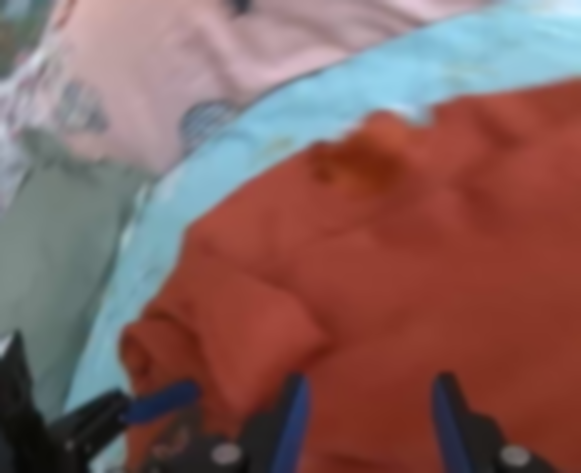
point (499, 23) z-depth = 10.4 inches
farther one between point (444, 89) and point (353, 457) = point (444, 89)
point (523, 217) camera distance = 6.7 inches
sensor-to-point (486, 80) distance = 10.2 inches
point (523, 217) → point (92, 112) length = 26.3 inches
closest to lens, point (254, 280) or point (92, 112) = point (254, 280)
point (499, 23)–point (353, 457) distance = 13.9 inches
